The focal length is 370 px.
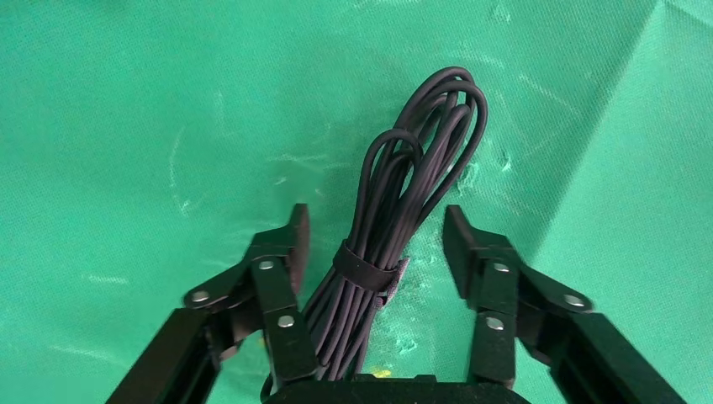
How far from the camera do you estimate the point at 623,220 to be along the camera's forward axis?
7.12 inches

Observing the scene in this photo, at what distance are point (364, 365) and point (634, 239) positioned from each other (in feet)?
0.494

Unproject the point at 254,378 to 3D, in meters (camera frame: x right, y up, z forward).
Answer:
(-0.053, -0.088, 0.187)

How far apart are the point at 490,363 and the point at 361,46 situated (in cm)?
13.8

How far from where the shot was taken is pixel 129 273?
17.7 centimetres

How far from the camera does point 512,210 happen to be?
0.178m

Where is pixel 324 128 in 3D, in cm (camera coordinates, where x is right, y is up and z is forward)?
(-1.5, 3.6, 16.9)

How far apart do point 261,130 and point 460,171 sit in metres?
0.091

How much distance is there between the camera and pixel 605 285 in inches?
7.32

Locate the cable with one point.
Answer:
[404,203]

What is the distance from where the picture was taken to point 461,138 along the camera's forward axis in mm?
153

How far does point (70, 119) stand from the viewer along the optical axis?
16.5 cm

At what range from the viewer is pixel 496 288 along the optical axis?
0.355 ft

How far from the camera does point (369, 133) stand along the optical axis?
0.170 metres

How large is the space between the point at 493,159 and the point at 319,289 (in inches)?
3.99
